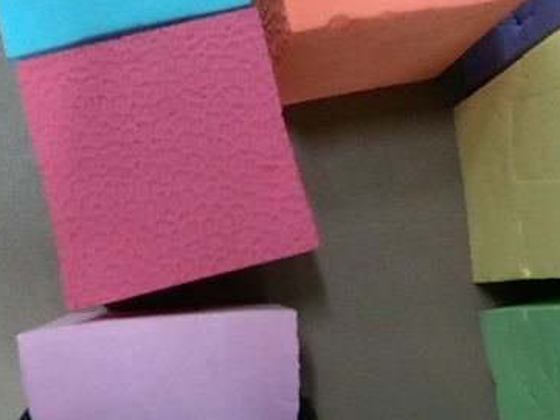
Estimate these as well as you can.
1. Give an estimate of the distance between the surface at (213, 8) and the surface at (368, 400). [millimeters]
129
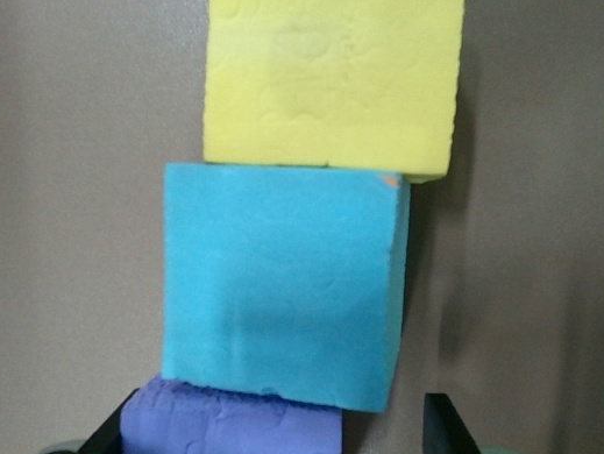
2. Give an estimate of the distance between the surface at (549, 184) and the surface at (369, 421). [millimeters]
114
